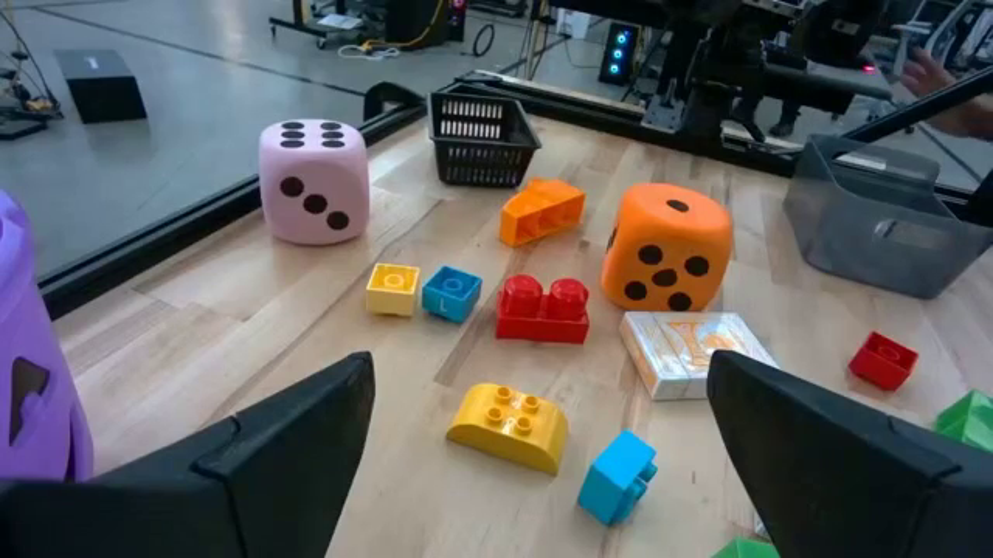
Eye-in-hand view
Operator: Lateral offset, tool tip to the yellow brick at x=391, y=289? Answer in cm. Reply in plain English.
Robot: It's 8.6 centimeters to the left.
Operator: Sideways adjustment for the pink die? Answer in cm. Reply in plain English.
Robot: Approximately 15.1 centimeters to the left.
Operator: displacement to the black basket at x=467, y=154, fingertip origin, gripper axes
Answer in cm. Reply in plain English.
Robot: 4.5 centimeters to the left, 0.5 centimeters up and 42.2 centimeters forward, gripper frame.
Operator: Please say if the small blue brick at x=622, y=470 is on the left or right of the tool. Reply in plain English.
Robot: Looks like right.
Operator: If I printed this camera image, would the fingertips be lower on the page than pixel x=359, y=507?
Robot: No.
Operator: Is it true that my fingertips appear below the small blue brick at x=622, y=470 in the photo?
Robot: No.
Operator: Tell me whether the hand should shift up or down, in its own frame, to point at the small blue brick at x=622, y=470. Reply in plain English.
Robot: In the end effector's frame, the vertical direction toward the small blue brick at x=622, y=470 is down.
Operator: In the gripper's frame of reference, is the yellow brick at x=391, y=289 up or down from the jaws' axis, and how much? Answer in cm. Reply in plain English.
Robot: The up/down move of the end effector in its own frame that lines it up with the yellow brick at x=391, y=289 is 6.5 centimeters down.
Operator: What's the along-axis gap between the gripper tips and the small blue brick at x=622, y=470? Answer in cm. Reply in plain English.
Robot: 9.8 centimeters ahead.
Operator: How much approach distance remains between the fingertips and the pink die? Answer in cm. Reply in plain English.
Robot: Something like 28.5 centimeters.
